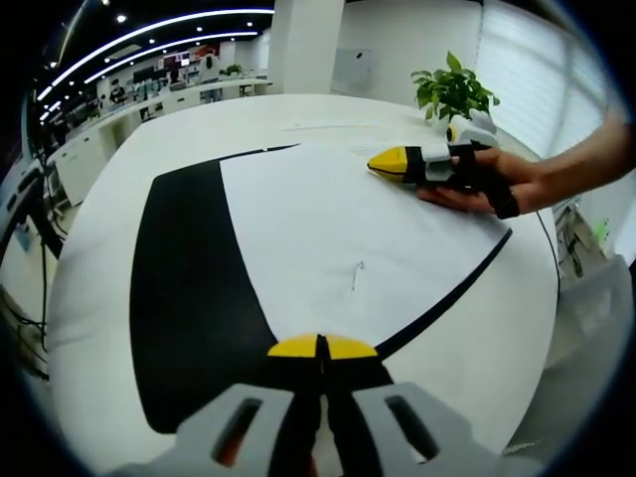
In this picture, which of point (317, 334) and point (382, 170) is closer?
point (317, 334)

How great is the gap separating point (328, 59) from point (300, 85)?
1.950ft

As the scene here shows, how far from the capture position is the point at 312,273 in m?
0.15

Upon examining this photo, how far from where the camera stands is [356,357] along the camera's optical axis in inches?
3.19

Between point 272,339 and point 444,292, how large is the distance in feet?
0.45

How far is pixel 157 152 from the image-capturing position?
30.5 cm

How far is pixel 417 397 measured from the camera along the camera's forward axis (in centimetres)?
5.0

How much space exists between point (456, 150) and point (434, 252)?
119mm

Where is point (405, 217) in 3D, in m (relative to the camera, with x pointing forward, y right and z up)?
(0.210, 0.091, 0.023)

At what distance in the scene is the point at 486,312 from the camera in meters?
0.14

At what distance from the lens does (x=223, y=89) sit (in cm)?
338.1

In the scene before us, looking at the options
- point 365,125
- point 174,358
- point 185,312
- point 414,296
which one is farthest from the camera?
point 365,125

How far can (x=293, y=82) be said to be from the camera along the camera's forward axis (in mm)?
2157

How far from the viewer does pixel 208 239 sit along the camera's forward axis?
169 millimetres

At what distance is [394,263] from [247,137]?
34.5 centimetres

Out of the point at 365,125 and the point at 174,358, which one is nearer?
the point at 174,358

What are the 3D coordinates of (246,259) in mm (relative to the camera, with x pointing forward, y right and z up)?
(158, -58, -17)
